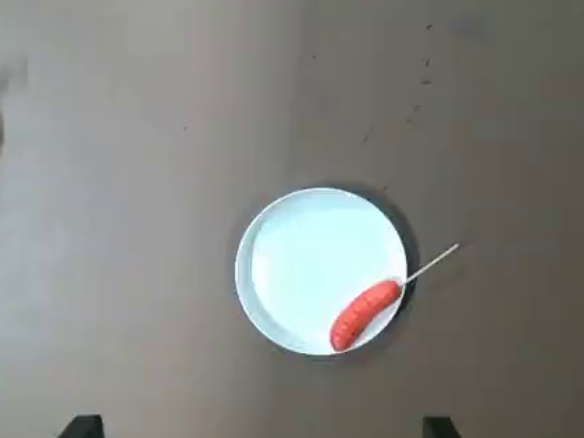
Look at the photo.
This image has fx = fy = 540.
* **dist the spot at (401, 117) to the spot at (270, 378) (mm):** 325
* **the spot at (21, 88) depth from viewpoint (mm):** 577
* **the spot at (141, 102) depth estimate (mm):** 575
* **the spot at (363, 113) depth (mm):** 570
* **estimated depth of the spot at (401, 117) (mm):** 570
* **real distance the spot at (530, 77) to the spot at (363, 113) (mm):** 177
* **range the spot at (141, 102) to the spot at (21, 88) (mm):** 129
